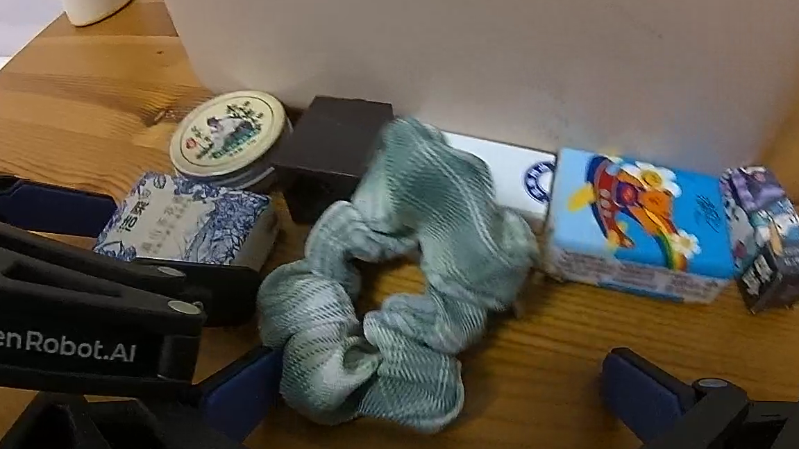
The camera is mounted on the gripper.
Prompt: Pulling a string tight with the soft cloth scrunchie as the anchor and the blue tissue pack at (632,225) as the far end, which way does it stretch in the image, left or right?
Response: right

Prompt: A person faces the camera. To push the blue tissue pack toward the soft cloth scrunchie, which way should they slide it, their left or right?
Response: right

